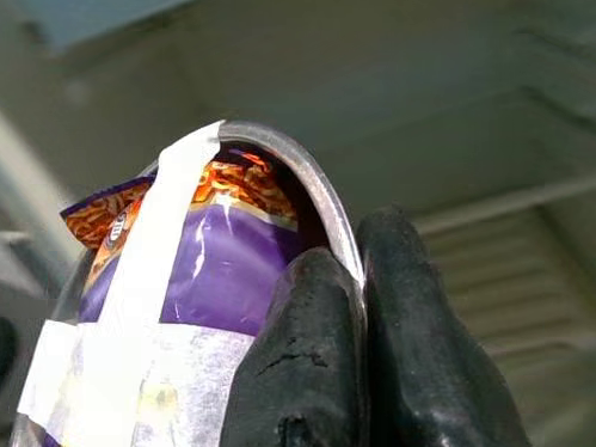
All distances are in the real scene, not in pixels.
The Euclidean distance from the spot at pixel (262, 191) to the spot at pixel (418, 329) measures 7 centimeters.
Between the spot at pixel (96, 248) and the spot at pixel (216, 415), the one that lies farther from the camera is the spot at pixel (96, 248).
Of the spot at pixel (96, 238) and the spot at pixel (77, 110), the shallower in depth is the spot at pixel (96, 238).
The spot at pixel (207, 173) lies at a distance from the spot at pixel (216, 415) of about 6 centimeters.
